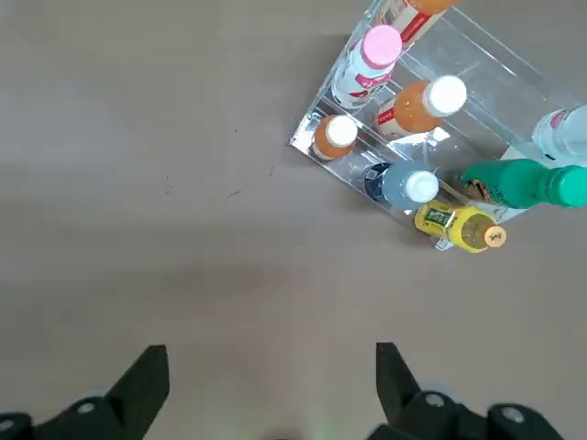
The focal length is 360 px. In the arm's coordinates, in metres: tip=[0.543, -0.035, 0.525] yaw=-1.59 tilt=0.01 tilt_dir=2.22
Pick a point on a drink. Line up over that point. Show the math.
Drink: pixel (418, 109)
Spot straight below the gripper: (292, 217)
Error right in the picture ~ 0.143 m
Error up in the picture ~ 0.149 m
Picture right, in the arm's axes = (cos(yaw), sin(yaw)) = (cos(-1.59), sin(-1.59)) = (-0.019, -1.000)
Picture up, in the arm's axes = (-sin(yaw), cos(yaw)) = (1.000, -0.019)
Move = error right * picture right + error up * picture up = 0.143 * (-0.019, -1.000) + 0.149 * (1.000, -0.019) = (0.146, -0.146) m
New position = tip + move = (0.543, -0.035) + (0.146, -0.146) = (0.689, -0.181) m
Distance to move = sqrt(0.146**2 + (-0.146)**2) = 0.206 m
Lined up to begin with (within 0.02 m)? 0.206 >= 0.02, so no
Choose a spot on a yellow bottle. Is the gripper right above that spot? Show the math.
Yellow bottle: pixel (468, 226)
Spot straight below the gripper: (292, 217)
Error right in the picture ~ 0.247 m
Error up in the picture ~ 0.006 m (measured in the arm's xy plane; from this camera angle, the point appears below the landing spot)
Picture right, in the arm's axes = (cos(yaw), sin(yaw)) = (cos(-1.59), sin(-1.59)) = (-0.019, -1.000)
Picture up, in the arm's axes = (-sin(yaw), cos(yaw)) = (1.000, -0.019)
Move = error right * picture right + error up * picture up = 0.247 * (-0.019, -1.000) + 0.006 * (1.000, -0.019) = (0.001, -0.247) m
New position = tip + move = (0.543, -0.035) + (0.001, -0.247) = (0.544, -0.282) m
Distance to move = sqrt(0.001**2 + (-0.247)**2) = 0.247 m
Lined up (within 0.02 m)? 0.247 >= 0.02, so no
